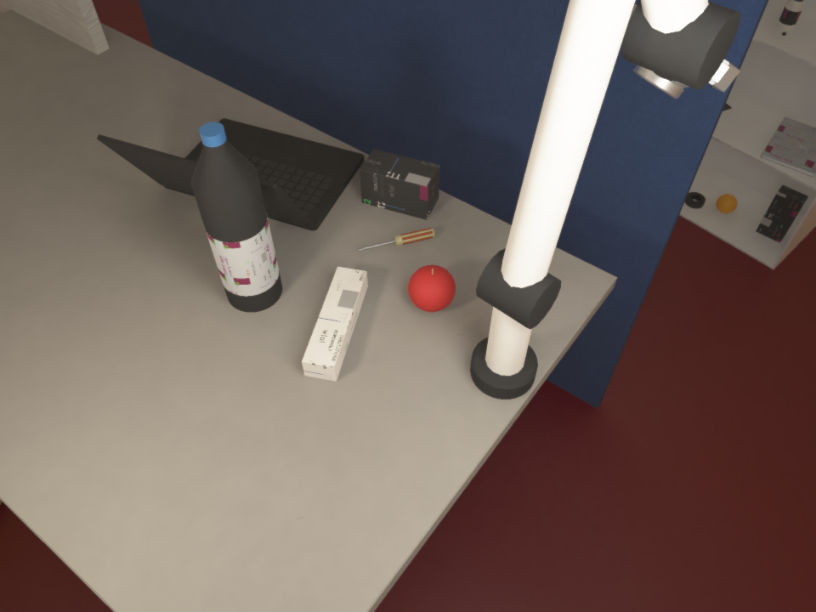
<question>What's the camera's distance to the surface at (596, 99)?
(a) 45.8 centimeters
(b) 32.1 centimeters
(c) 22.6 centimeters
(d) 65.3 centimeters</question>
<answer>(d) 65.3 centimeters</answer>
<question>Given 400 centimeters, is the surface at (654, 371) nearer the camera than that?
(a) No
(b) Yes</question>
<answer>(b) Yes</answer>
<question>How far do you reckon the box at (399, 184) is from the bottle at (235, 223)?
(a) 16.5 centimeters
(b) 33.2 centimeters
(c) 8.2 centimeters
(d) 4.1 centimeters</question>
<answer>(b) 33.2 centimeters</answer>
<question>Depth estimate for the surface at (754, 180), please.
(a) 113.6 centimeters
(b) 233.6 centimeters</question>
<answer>(b) 233.6 centimeters</answer>
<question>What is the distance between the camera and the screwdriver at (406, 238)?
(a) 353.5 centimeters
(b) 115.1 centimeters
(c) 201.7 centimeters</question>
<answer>(b) 115.1 centimeters</answer>
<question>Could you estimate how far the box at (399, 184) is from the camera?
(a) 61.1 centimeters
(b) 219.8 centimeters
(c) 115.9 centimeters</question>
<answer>(c) 115.9 centimeters</answer>
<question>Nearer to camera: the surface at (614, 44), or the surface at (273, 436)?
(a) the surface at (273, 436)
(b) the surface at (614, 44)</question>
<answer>(b) the surface at (614, 44)</answer>
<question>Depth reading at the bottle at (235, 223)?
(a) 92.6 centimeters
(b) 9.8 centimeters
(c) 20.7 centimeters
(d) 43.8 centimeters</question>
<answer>(a) 92.6 centimeters</answer>
